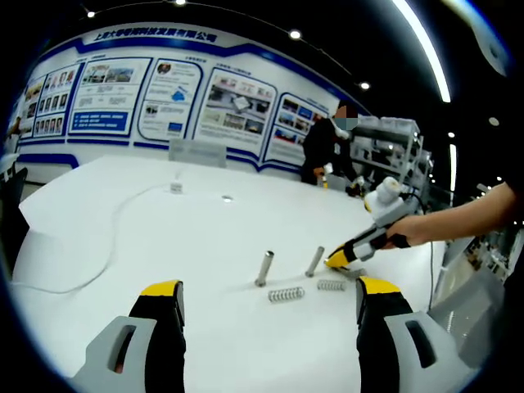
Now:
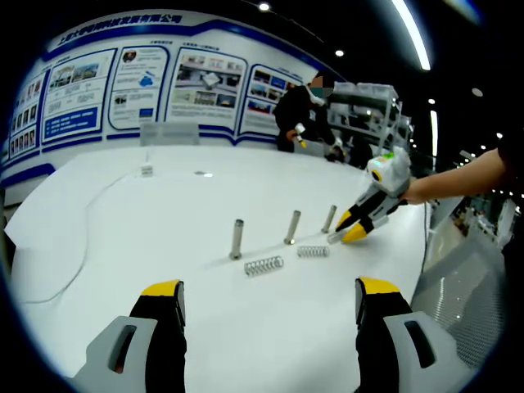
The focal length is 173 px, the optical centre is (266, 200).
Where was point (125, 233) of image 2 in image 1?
[152, 246]
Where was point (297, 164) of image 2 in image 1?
[320, 197]
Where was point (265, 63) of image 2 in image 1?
[294, 92]
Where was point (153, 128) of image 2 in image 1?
[181, 144]
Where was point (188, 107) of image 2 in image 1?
[217, 128]
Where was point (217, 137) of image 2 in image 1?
[242, 162]
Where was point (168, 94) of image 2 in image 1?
[198, 112]
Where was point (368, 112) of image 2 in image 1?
[390, 147]
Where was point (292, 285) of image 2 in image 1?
[310, 314]
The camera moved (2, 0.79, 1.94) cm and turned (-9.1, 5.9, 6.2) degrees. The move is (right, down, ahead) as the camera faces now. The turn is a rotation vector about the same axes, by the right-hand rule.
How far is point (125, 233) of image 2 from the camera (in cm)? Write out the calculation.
Match in image 1: (152, 246)
Lens distortion: too large to triangulate
Depth ≈ 20.4 cm
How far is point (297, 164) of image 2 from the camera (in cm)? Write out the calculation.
Match in image 1: (320, 197)
Lens distortion: small
With the camera's turn undone = (320, 197) rotated by (9.1, -5.9, -6.2) degrees = (300, 165)
Disparity in x = 300 - 297 = 3 px, too small to triangulate
Depth ≈ 98.2 cm
